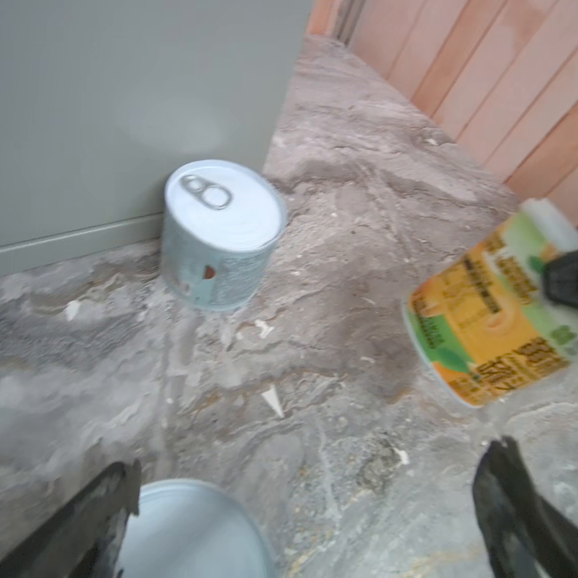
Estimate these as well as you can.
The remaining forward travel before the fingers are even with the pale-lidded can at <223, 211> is 0.149 metres.
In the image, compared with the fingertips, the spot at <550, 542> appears lower.
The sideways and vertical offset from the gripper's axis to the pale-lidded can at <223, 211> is 0.046 metres left and 0.025 metres up.
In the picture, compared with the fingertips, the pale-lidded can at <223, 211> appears higher.
